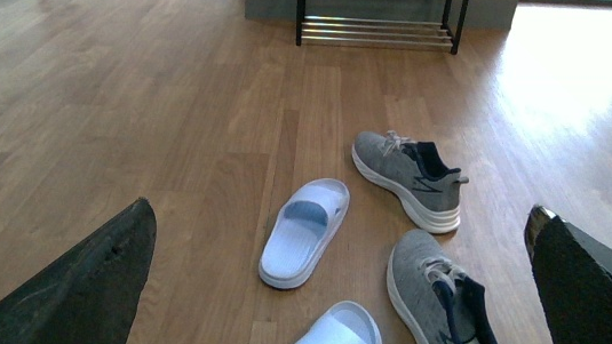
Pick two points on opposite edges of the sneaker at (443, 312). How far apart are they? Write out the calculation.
Real span ≈ 10.1 cm
Endpoints: (409, 327), (483, 296)
Span in the image = √((483 - 409)² + (327 - 296)²) = 80 px
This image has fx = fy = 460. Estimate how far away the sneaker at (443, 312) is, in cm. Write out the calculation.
Distance = focal length × real span / span in the image = 460 × 10.1 / 80 = 58.1 cm
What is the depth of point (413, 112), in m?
1.082
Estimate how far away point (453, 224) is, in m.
0.753
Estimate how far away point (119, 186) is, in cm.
84.3
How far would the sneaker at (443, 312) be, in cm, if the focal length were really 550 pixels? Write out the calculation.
Distance = focal length × real span / span in the image = 550 × 10.1 / 80 = 69.4 cm
